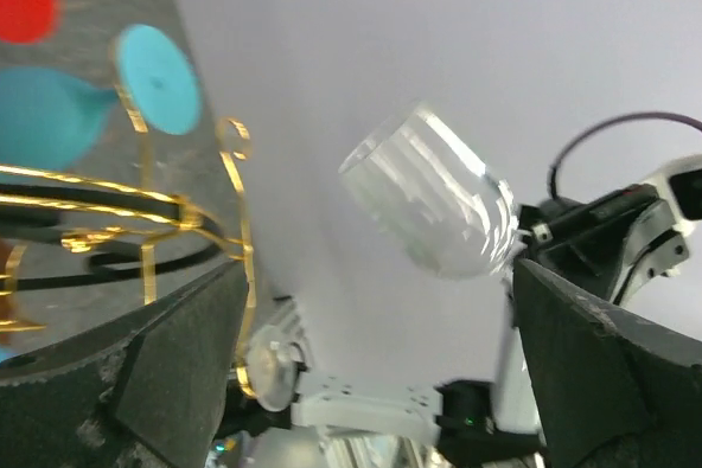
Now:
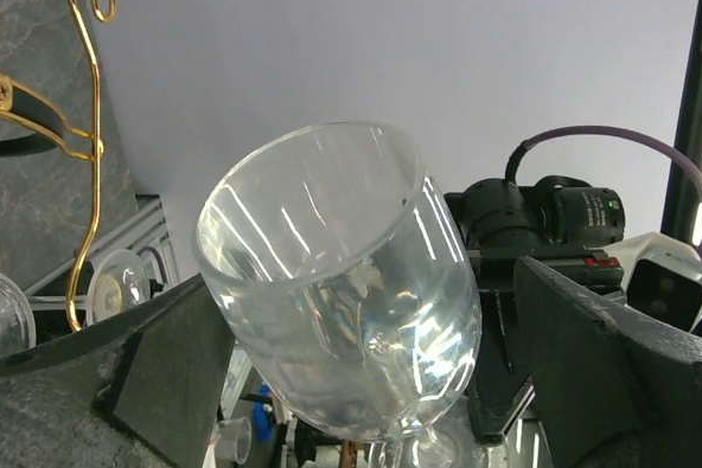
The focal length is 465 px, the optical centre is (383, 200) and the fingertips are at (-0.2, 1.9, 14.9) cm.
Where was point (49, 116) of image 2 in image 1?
[217, 229]
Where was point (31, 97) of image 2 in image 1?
[208, 218]
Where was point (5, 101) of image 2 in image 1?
[196, 221]
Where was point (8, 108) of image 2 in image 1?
[198, 225]
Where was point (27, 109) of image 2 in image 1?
[211, 222]
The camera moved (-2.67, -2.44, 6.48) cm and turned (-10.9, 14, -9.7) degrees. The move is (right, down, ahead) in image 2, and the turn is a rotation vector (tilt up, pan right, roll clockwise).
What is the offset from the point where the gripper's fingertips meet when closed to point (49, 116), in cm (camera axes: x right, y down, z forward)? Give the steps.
Match in image 1: (217, 229)
Lens distortion: small, but the point shifts too little to triangulate reliably
Estimated depth ≈ 22.9 cm
Right of the camera ≈ -16.7 cm
Down from the camera ≈ -4.2 cm
Offset = (right, down, depth) - fingertips = (-16.7, -4.2, 22.9) - (-0.2, 1.9, 14.9) = (-16.5, -6.1, 8.0) cm
Between the fingers? no
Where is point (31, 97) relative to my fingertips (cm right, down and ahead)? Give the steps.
Match in image 1: (208, 218)
Lens distortion: small, but the point shifts too little to triangulate reliably
Estimated depth ≈ 21.4 cm
Right of the camera ≈ -16.5 cm
Down from the camera ≈ -4.8 cm
Offset = (right, down, depth) - fingertips = (-16.5, -4.8, 21.4) - (-0.2, 1.9, 14.9) = (-16.3, -6.7, 6.5) cm
Between the fingers? no
